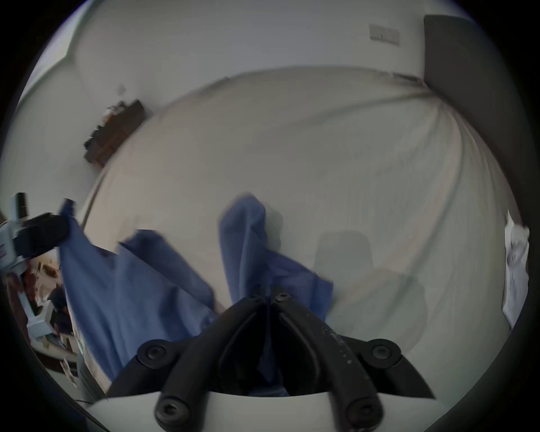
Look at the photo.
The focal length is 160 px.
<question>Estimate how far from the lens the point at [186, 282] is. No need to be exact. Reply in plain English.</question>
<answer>Relative to the camera, the point at [186, 282] sits at a depth of 6 inches.</answer>
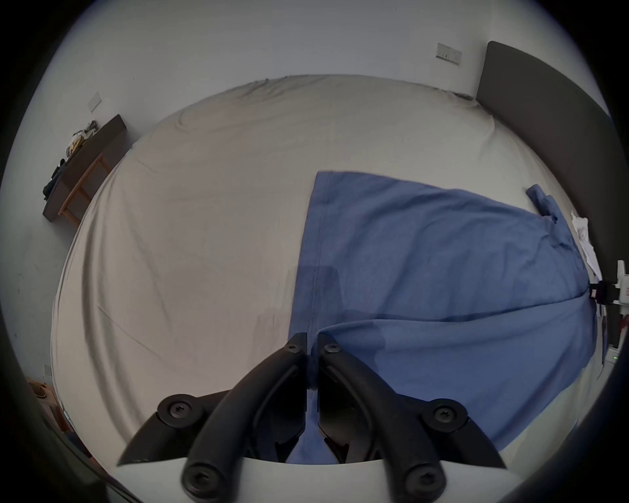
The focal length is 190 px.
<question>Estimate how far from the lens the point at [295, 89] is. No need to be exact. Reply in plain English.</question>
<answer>Relative to the camera, the point at [295, 89] sits at a depth of 19 inches.</answer>
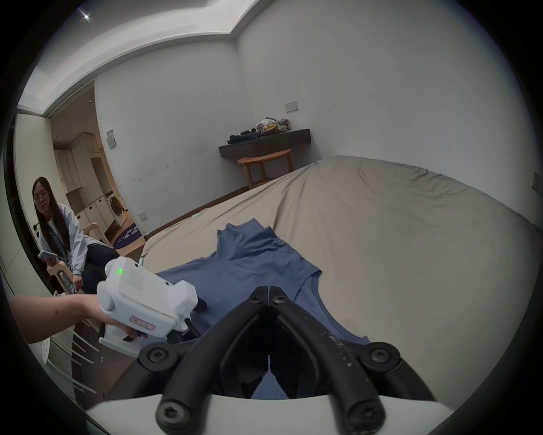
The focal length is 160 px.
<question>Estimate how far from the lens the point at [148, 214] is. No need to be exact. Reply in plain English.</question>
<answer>Relative to the camera, the point at [148, 214] sits at a depth of 62 inches.</answer>
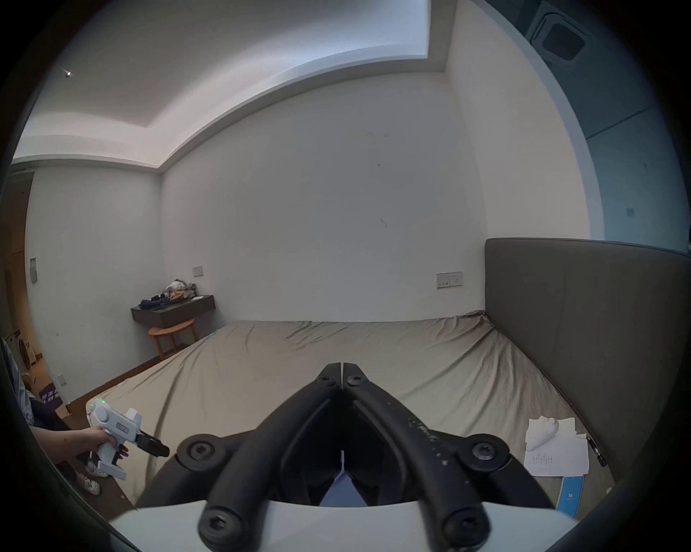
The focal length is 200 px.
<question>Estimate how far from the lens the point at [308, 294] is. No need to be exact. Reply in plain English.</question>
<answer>Relative to the camera, the point at [308, 294] sits at a depth of 57 inches.</answer>
